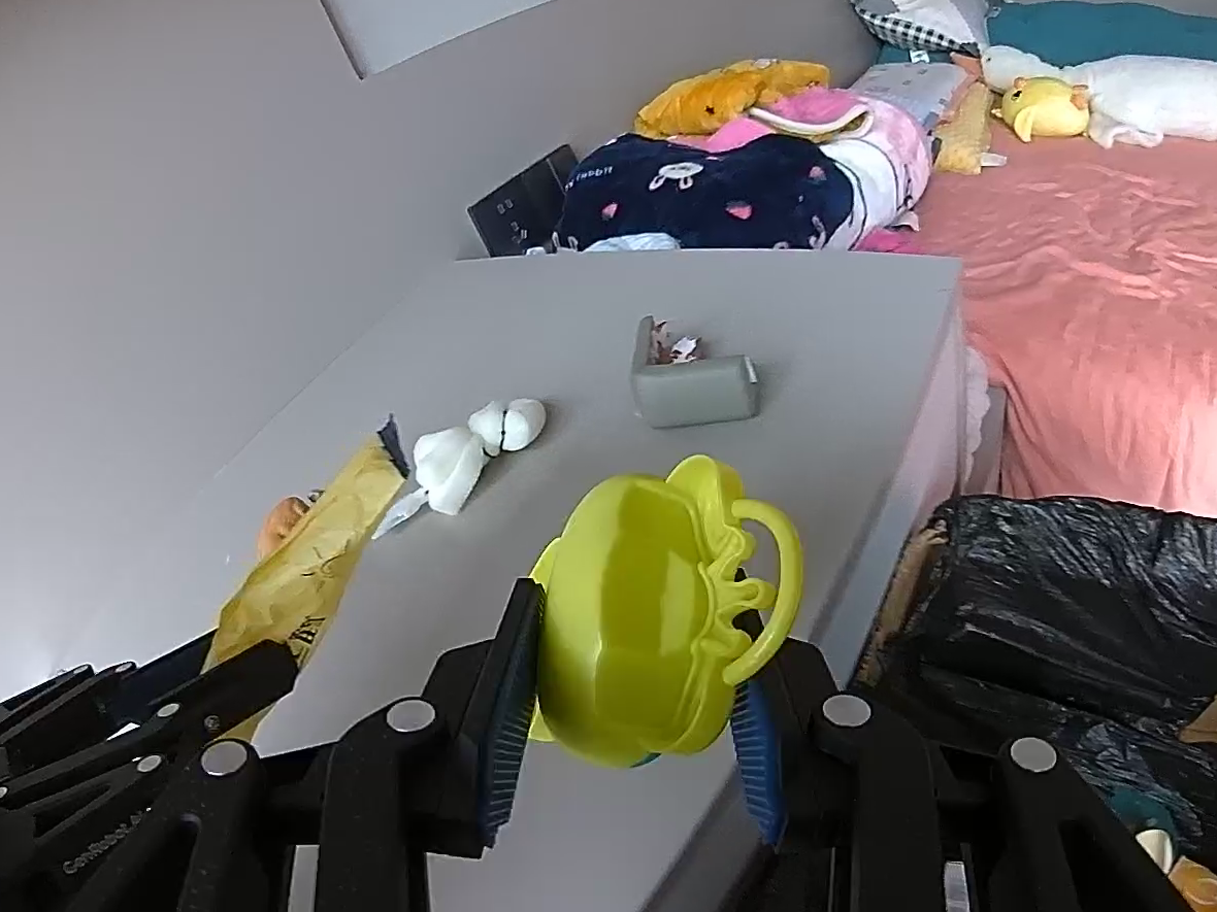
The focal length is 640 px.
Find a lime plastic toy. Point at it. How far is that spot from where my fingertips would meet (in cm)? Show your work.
Where the fingertips would meet: pixel (636, 612), depth: about 12.9 cm
Lime plastic toy: pixel (646, 654), depth: about 9.1 cm
Forward = object depth - fingertip depth = 9.1 - 12.9 = -3.8 cm
Right of the fingertips: about 0.1 cm
Down from the fingertips: about -0.4 cm
Straight-line distance = sqrt(forward^2 + right^2 + down^2) = sqrt((-3.8)^2 + 0.1^2 + (-0.4)^2) = 3.8 cm
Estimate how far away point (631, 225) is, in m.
0.575
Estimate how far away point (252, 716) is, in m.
0.148
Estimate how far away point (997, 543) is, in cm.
30.1
